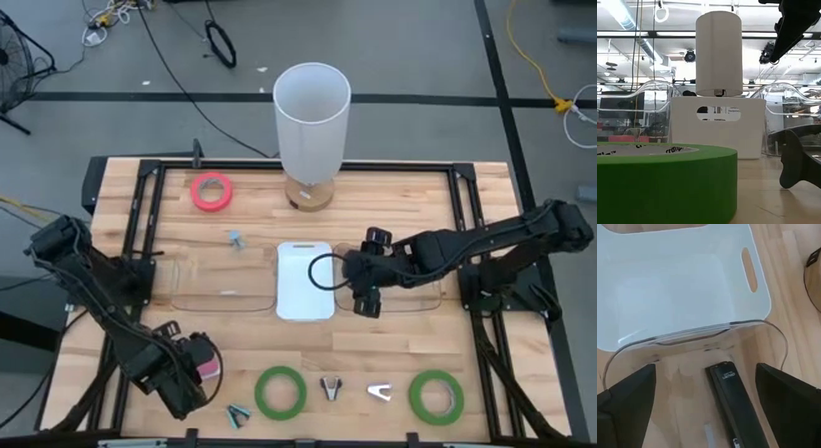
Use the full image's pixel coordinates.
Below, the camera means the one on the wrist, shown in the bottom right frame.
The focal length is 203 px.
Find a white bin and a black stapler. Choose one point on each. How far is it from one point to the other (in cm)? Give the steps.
White bin: pixel (668, 283), depth ≈ 28.6 cm
Black stapler: pixel (731, 404), depth ≈ 23.7 cm
Offset across the image ≈ 17.4 cm
Depth offset = 28.6 - 23.7 = 4.9 cm
Straight-line distance = √(offset across the image² + depth offset²) = √(17.4² + 4.9²) = 18.1 cm
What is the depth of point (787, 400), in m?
0.078
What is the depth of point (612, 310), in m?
0.268
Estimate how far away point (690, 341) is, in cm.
21.4
